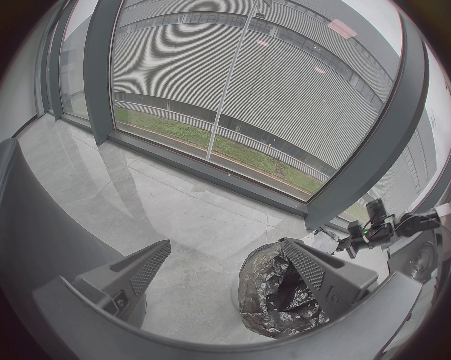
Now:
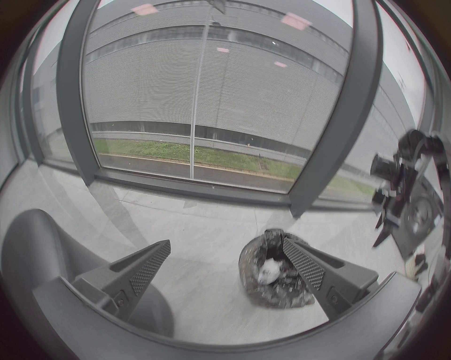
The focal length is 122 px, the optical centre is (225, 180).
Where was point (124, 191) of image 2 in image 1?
[133, 157]
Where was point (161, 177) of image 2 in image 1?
[176, 151]
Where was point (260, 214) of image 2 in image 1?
[273, 217]
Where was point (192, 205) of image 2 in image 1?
[202, 188]
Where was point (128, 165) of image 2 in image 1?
[143, 132]
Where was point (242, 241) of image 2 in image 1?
[247, 242]
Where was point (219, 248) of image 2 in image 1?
[219, 244]
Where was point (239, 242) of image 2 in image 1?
[244, 243]
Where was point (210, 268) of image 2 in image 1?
[203, 264]
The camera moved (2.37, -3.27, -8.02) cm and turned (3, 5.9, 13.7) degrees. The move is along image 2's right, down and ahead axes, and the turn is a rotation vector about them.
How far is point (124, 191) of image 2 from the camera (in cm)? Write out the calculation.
Match in image 1: (133, 157)
Lens distortion: too large to triangulate
Estimated depth ≈ 62.0 cm
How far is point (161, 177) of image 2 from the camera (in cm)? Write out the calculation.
Match in image 1: (176, 151)
Lens distortion: too large to triangulate
Estimated depth ≈ 70.2 cm
